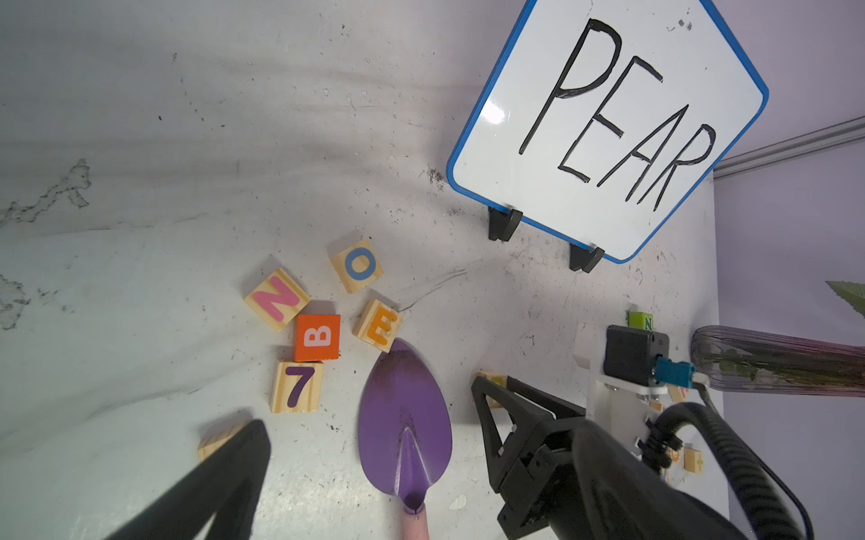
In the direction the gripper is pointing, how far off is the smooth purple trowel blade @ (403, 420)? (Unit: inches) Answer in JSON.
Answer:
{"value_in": 3.6}
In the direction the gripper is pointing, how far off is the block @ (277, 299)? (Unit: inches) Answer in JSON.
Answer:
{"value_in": 4.3}
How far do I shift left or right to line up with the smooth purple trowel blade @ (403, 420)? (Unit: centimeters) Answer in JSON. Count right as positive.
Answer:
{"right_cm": -1.6}
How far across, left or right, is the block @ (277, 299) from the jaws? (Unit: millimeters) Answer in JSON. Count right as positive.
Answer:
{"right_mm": -98}
